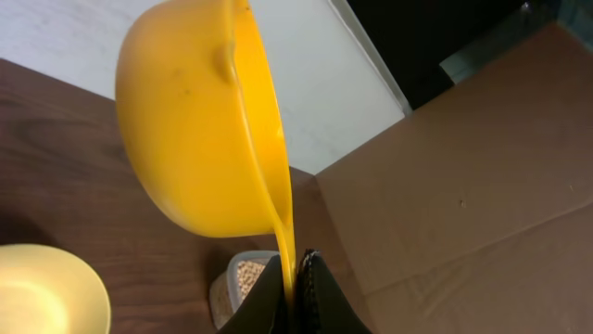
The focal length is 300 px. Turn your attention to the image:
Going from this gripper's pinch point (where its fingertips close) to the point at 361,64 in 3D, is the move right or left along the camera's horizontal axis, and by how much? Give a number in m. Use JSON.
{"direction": "right", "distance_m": 0.139}

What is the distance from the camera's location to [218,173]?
75 mm

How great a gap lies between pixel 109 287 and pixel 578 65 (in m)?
0.998

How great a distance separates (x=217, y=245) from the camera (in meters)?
0.512

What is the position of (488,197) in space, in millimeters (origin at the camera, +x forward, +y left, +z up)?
(736, -469, -74)

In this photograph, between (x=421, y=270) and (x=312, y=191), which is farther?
(x=312, y=191)

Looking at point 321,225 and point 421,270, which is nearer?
point 421,270

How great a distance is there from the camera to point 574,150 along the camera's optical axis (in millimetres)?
657

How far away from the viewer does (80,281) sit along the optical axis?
0.834 ft

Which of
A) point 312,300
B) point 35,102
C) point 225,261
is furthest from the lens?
point 225,261

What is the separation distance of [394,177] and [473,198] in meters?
0.215

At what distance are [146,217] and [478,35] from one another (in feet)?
2.961

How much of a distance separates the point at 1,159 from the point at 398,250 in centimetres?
83.0

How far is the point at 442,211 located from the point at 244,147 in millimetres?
830

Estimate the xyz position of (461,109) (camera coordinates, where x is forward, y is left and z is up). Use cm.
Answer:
(82.2, -44.8, 15.9)

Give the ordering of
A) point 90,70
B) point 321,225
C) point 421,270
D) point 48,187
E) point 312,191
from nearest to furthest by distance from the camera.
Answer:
point 48,187 < point 90,70 < point 421,270 < point 321,225 < point 312,191

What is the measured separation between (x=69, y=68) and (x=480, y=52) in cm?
94.0

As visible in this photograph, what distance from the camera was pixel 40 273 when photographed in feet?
0.793

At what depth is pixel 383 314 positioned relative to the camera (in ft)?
2.718

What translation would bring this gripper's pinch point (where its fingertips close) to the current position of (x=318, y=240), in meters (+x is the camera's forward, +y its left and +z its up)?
(0.734, -0.055, -0.169)

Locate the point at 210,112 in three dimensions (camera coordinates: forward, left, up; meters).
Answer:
(0.071, 0.021, 0.013)

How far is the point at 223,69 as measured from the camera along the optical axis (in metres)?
0.069

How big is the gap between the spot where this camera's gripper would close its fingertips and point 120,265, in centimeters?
35.4

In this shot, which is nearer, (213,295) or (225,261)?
(213,295)

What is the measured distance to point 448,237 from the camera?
0.772 meters

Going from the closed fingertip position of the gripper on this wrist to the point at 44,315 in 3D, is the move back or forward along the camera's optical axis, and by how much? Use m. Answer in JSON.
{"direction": "forward", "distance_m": 0.153}

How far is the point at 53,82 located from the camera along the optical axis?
41.2 cm
